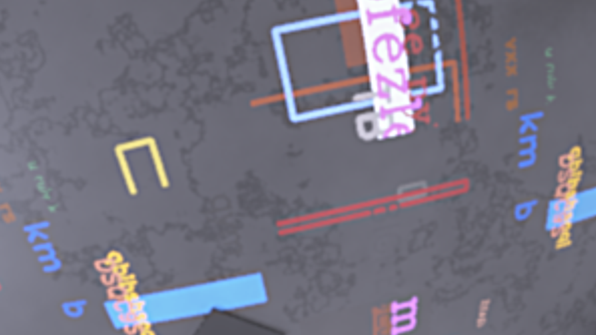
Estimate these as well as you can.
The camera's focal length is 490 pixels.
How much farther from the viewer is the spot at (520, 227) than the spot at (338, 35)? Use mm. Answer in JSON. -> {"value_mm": 62}
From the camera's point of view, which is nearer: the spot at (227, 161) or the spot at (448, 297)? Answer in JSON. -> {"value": "spot at (227, 161)"}
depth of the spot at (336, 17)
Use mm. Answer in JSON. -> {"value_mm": 203}
